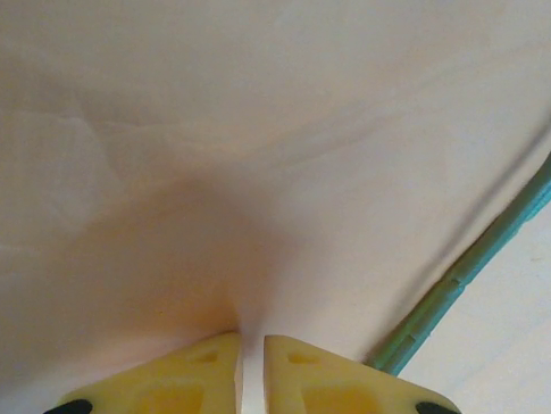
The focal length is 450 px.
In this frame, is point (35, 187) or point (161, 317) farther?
point (161, 317)

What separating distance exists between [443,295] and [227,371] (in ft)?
0.224

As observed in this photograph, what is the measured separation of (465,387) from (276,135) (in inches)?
5.93

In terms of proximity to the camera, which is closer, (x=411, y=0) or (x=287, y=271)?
(x=411, y=0)

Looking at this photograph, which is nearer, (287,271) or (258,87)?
(258,87)

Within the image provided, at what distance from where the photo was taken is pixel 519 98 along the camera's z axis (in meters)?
0.087

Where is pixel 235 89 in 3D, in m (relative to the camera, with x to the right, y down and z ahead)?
(-0.005, -0.016, 0.060)

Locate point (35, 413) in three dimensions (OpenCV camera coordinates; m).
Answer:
(-0.047, 0.040, 0.085)

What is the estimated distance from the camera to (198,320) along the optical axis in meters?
0.088

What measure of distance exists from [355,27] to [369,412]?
2.27 inches

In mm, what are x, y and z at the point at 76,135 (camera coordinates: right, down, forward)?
(-25, -9, 55)

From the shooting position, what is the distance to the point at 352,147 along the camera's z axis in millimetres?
76

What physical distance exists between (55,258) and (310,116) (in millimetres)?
44

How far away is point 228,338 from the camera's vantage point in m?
0.087

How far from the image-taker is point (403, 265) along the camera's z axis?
106 millimetres

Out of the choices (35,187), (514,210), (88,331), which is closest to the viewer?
(35,187)

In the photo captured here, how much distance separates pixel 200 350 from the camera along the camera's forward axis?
0.269 ft

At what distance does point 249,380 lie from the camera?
0.109 metres

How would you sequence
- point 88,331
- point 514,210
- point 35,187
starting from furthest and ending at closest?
point 514,210, point 88,331, point 35,187

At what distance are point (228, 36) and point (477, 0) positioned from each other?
40mm

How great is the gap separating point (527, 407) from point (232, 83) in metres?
0.242

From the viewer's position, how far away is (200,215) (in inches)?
2.85

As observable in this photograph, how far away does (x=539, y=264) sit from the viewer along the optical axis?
0.134 metres
